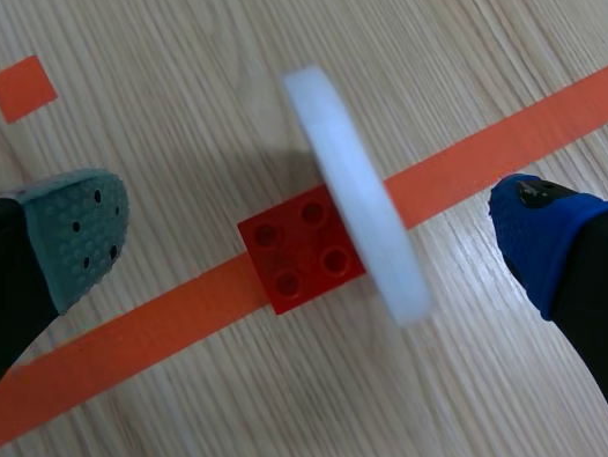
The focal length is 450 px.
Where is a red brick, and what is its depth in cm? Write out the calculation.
Position in the image: (299, 253)
Edges: (279, 205), (321, 294)
Apparent size = sqrt((321 - 279)^2 + (294 - 205)^2) = 98 px
Real size: about 3.1 cm
Depth = focal length * real size / apparent size = 450 * 3.1 / 98 = 14.2 cm
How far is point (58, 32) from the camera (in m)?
0.17
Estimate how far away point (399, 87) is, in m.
0.18
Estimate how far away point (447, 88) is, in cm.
17.9
